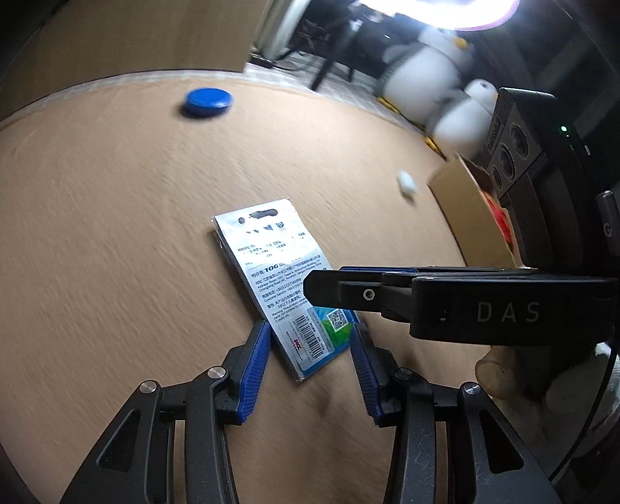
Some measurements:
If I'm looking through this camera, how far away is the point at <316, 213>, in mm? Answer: 176 mm
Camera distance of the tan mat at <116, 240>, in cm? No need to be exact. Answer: 11 cm
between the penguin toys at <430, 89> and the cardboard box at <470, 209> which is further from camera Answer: The penguin toys
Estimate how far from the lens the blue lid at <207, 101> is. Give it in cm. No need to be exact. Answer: 18 cm
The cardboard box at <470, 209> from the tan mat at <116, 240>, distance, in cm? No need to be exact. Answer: 34 cm
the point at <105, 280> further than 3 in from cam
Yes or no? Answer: Yes
